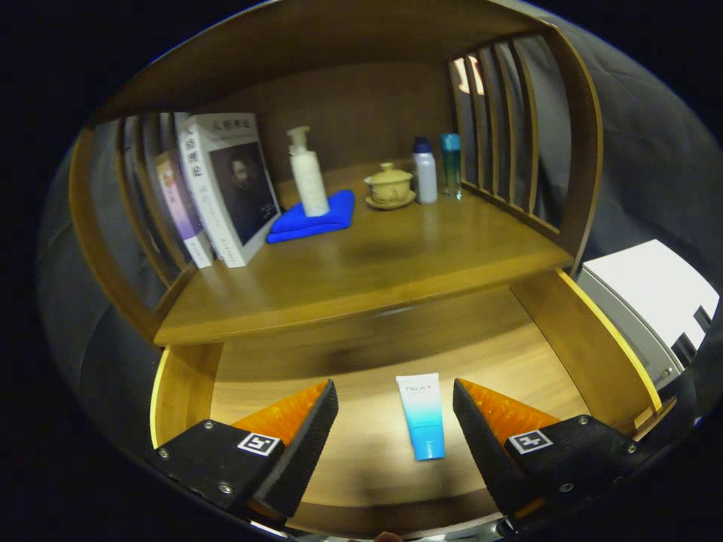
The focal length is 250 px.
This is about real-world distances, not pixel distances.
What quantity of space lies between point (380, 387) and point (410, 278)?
0.143m

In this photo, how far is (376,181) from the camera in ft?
1.199

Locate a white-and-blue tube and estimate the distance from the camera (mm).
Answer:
[422,416], 202 mm

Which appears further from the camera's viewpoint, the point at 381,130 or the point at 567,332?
the point at 381,130

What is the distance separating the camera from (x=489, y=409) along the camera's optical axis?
0.090 m

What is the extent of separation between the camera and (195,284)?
32.3cm

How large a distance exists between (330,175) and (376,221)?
17.9 centimetres

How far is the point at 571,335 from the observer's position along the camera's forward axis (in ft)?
0.626

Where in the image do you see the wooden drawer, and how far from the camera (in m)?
(582,347), 0.172 m

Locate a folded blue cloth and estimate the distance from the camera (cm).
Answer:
(315,223), 36.9 cm

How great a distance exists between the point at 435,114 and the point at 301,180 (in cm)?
30.7

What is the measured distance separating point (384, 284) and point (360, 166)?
1.081ft

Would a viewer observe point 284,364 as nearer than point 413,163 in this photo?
Yes

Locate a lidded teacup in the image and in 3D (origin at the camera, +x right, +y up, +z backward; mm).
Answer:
(388, 184), at (39, 154, -360)

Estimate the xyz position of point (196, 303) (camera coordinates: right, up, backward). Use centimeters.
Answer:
(-22.6, -4.7, -27.8)

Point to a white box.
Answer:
(648,301)

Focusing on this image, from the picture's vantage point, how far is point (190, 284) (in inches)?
12.80

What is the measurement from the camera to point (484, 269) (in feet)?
0.757

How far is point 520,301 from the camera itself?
29.4 centimetres

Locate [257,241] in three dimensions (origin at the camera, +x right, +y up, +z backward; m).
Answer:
(-0.166, 0.055, -0.368)

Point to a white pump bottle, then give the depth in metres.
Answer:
(306, 173), 0.358 metres

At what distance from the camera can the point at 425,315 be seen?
314 millimetres

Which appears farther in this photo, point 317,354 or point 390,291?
point 317,354
